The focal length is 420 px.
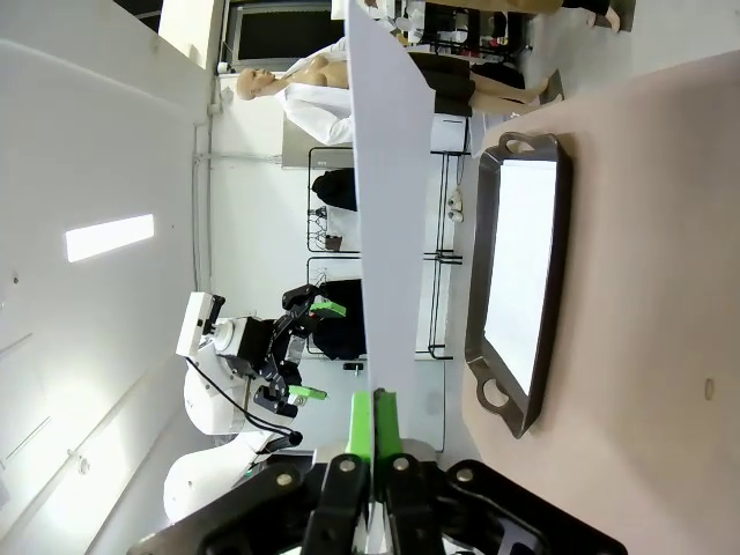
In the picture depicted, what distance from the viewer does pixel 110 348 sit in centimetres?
245.1

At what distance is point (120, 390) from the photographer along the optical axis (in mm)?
2562

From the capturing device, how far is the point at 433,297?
4.803m

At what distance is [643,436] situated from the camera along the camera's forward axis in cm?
29.5

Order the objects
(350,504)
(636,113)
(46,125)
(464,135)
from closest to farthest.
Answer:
(350,504), (636,113), (46,125), (464,135)

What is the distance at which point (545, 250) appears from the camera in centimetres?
50.3

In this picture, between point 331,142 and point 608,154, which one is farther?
point 331,142

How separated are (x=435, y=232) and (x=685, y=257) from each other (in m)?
4.377

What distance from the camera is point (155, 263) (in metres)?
3.138

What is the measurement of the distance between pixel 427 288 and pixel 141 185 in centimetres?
321.8

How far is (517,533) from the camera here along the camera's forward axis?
0.086 meters

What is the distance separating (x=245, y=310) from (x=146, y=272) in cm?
159.6

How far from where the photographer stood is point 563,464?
42.8 cm

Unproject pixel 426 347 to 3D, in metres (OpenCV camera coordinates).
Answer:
(0.639, 0.673, 4.896)

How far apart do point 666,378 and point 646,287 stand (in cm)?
8.2

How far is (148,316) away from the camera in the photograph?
3.050 metres

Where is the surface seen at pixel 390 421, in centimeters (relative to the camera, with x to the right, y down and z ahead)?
(0.6, 4.3, 13.4)

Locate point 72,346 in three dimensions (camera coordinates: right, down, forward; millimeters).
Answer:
(-1760, 326, 1992)

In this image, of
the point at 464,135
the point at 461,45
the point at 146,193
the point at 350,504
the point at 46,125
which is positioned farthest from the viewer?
the point at 464,135

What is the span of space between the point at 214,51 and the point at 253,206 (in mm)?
1753

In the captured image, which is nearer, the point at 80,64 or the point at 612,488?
the point at 612,488

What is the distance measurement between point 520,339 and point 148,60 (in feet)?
10.451

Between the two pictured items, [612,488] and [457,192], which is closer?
[612,488]
